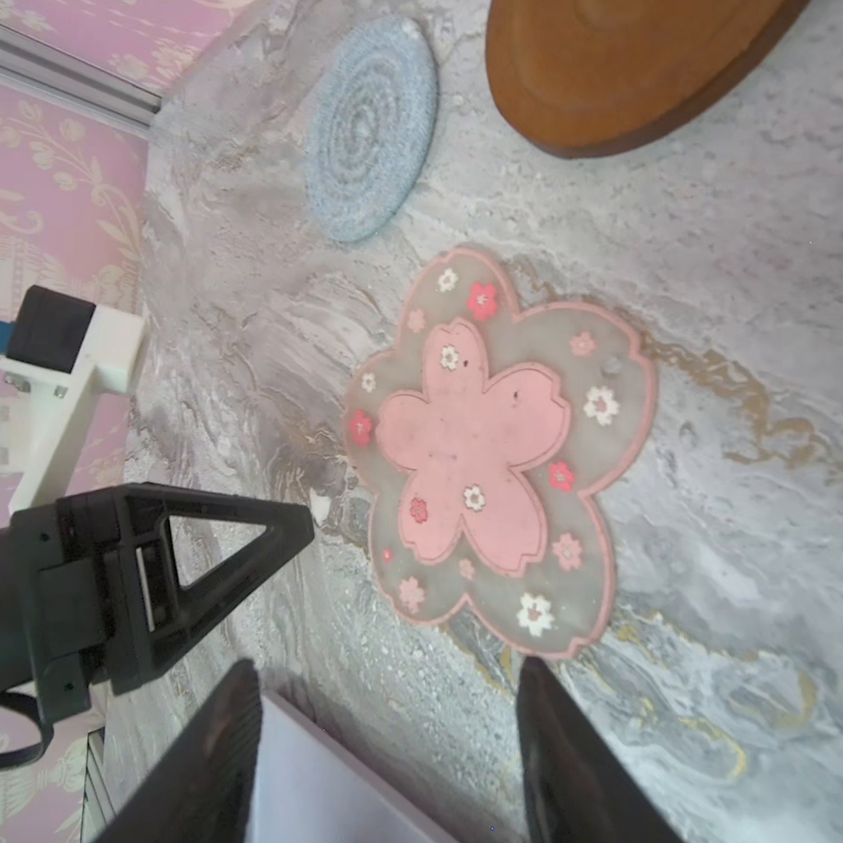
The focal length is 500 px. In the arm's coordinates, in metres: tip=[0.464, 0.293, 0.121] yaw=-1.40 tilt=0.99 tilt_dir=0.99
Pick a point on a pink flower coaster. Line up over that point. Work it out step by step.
Pink flower coaster: at (484, 462)
Going straight down, the gripper lands at: (614, 597)
Error right in the image ≈ -0.049 m
Error up in the image ≈ 0.042 m
Image right, in the arm's axes = (cos(yaw), sin(yaw)) = (cos(-1.40), sin(-1.40)) = (0.170, -0.985)
Image up, in the arm's axes = (-sin(yaw), cos(yaw)) = (0.985, 0.170)
Move = error right × image right + error up × image up = -0.049 × (0.170, -0.985) + 0.042 × (0.985, 0.170) = (0.033, 0.055) m
New position = tip + move = (0.464, 0.293) + (0.033, 0.055) = (0.497, 0.348) m
Length of the move = √(0.033² + 0.055²) = 0.064 m
Lined up before moving (within 0.02 m)? 0.064 ≥ 0.02, so no
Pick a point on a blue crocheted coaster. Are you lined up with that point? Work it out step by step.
Blue crocheted coaster: at (370, 131)
Going straight down, the gripper lands at: (614, 597)
Error right in the image ≈ -0.104 m
Error up in the image ≈ 0.202 m
Image right, in the arm's axes = (cos(yaw), sin(yaw)) = (cos(-1.40), sin(-1.40)) = (0.170, -0.985)
Image up, in the arm's axes = (-sin(yaw), cos(yaw)) = (0.985, 0.170)
Move = error right × image right + error up × image up = -0.104 × (0.170, -0.985) + 0.202 × (0.985, 0.170) = (0.181, 0.137) m
New position = tip + move = (0.464, 0.293) + (0.181, 0.137) = (0.645, 0.430) m
Length of the move = √(0.181² + 0.137²) = 0.227 m
Lined up (within 0.02 m)? 0.227 ≥ 0.02, so no
